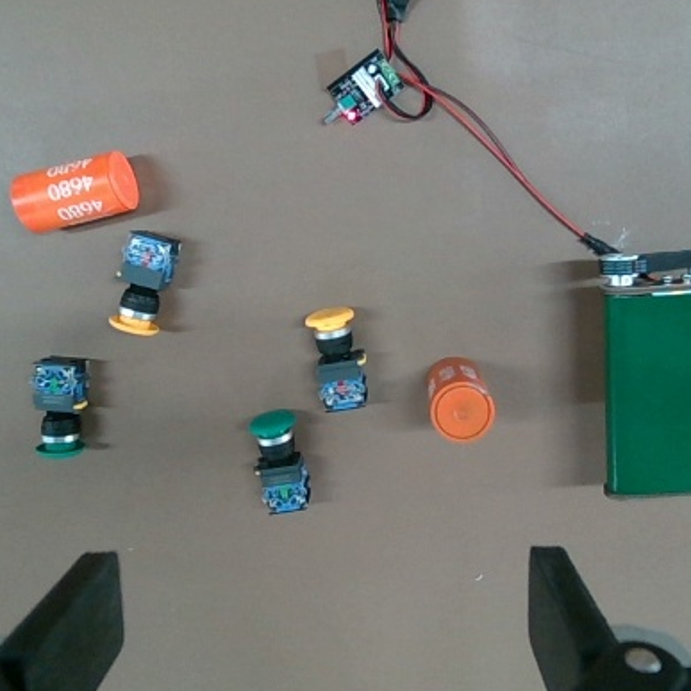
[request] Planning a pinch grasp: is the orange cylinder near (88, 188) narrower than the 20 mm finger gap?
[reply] No
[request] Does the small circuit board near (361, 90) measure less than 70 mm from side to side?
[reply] Yes
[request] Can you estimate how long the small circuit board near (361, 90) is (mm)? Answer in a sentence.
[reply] The maximum extent of the small circuit board near (361, 90) is roughly 63 mm.
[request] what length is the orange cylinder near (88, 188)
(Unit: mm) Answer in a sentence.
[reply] The longest side of the orange cylinder near (88, 188) is approximately 88 mm.
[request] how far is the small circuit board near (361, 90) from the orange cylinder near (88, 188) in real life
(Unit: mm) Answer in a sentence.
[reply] The Euclidean distance from the orange cylinder near (88, 188) to the small circuit board near (361, 90) measures 215 mm.
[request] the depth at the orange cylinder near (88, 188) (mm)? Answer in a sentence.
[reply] The orange cylinder near (88, 188) sits 503 mm from the camera.
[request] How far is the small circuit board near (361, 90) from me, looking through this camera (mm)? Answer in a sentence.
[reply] From where the picture was taken, the small circuit board near (361, 90) is about 523 mm away.
